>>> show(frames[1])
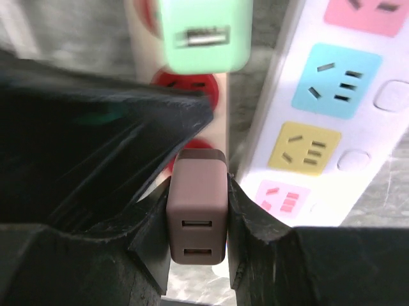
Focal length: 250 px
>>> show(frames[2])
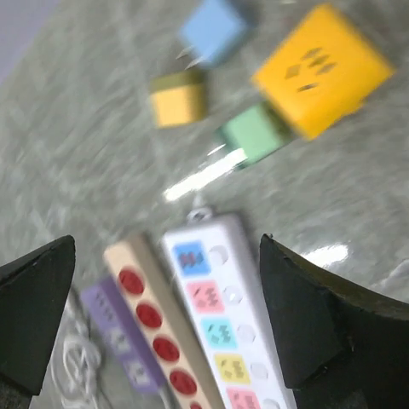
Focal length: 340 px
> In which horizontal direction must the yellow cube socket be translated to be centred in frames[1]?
Left
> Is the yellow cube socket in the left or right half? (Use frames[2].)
Right
